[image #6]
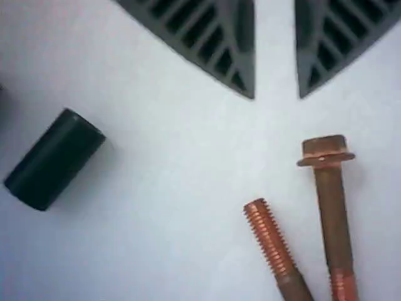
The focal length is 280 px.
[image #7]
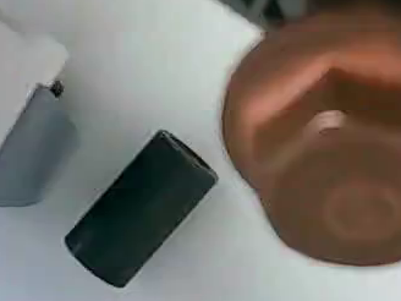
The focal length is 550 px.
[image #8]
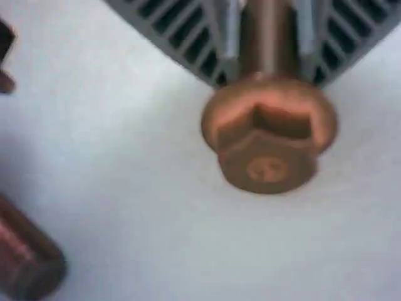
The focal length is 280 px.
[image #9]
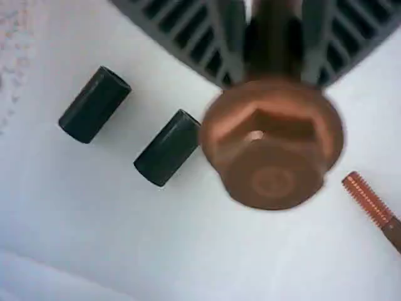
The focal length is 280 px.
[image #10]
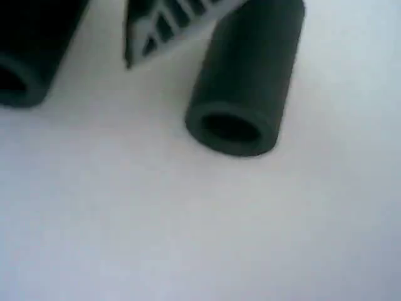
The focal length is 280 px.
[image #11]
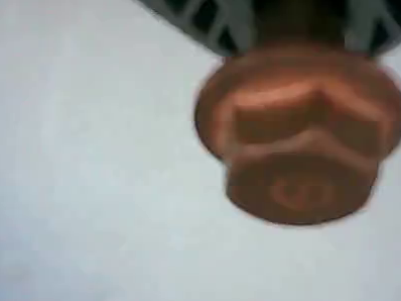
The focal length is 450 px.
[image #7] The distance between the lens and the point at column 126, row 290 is 283 mm.
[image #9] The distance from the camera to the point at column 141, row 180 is 283 mm.
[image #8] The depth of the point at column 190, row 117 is 108 mm.
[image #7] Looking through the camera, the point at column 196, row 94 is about 281 mm away.
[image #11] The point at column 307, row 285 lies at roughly 256 mm from the camera.
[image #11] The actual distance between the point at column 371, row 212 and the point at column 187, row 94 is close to 119 mm.
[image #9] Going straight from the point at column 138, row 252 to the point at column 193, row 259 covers 55 mm.
